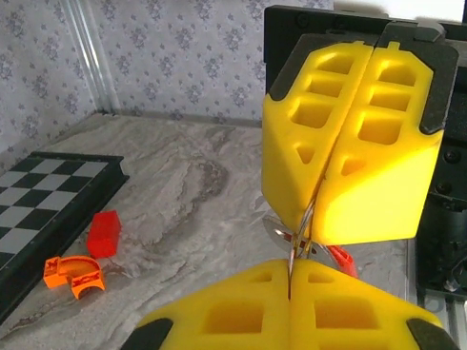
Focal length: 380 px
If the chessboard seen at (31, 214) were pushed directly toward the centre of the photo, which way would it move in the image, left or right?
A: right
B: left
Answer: A: right
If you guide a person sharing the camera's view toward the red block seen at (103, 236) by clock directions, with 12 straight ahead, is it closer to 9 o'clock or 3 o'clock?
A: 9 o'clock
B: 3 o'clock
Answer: A: 9 o'clock
